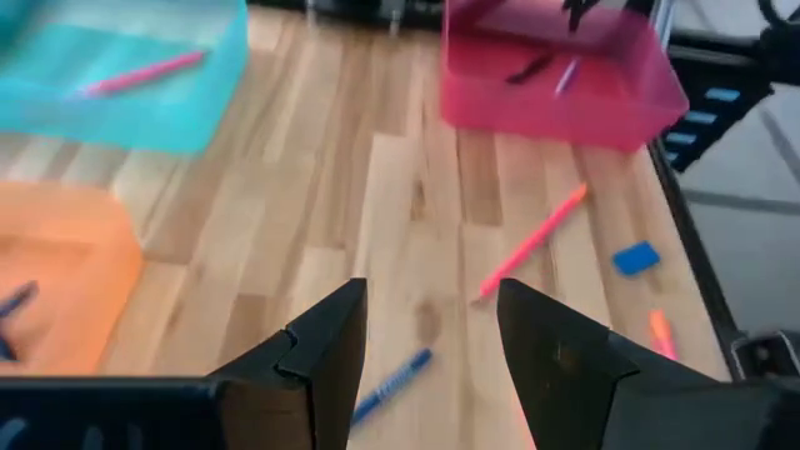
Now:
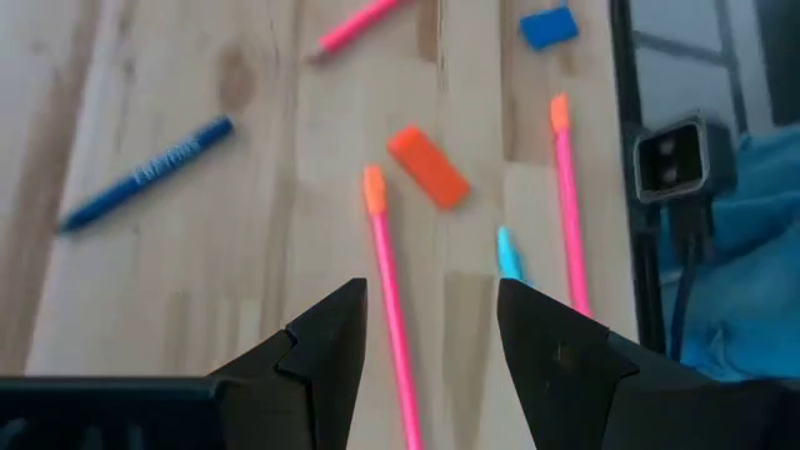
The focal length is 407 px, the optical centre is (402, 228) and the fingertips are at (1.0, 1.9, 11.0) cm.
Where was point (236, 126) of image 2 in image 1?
[433, 352]
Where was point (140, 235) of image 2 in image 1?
[381, 435]
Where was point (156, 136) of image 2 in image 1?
[386, 364]
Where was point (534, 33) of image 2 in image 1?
[625, 263]
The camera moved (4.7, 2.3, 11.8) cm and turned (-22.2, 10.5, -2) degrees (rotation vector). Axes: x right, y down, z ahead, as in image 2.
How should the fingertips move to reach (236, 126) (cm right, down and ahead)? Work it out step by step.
In image 1: (433, 352)
Lens distortion: small
Corrected for the turn = (433, 352) rotated by (22.2, -10.5, 2) degrees = (356, 190)
Disparity in x = 356 - 236 = 120 px
Pixels from centre = 356 - 402 = -46 px
Depth = (focal length · move right - pixels from centre · move ahead) / disparity = (407 · 4.7 - (-46) · 11.8) / 120 = (1912.9 - (-542.8)) / 120 = 2455.7 / 120 = 20.5 cm
Right of the camera = (x - centre x) · depth / focal length = (236 - 402) · 20.5 / 407 = -8.4 cm
Down from the camera = (y - centre y) · depth / focal length = (126 - 228) · 20.5 / 407 = -5.1 cm
Offset = (right, down, depth) - fingertips = (-8.4, -5.1, 20.5) - (1.0, 1.9, 11.0) = (-9.4, -7.0, 9.5) cm
Would the fingertips close on that exact spot? no
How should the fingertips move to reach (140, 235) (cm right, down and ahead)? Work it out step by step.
In image 1: (381, 435)
Lens distortion: small
Corrected for the turn = (381, 435) rotated by (22.2, -10.5, 2) degrees = (306, 262)
Disparity in x = 306 - 140 = 166 px
Pixels from centre = 306 - 402 = -96 px
Depth = (focal length · move right - pixels from centre · move ahead) / disparity = (407 · 4.7 - (-96) · 11.8) / 166 = (1912.9 - (-1132.8)) / 166 = 3045.7 / 166 = 18.3 cm
Right of the camera = (x - centre x) · depth / focal length = (140 - 402) · 18.3 / 407 = -11.8 cm
Down from the camera = (y - centre y) · depth / focal length = (235 - 228) · 18.3 / 407 = 0.3 cm
Offset = (right, down, depth) - fingertips = (-11.8, 0.3, 18.3) - (1.0, 1.9, 11.0) = (-12.8, -1.6, 7.3) cm
Would the fingertips close on that exact spot? no
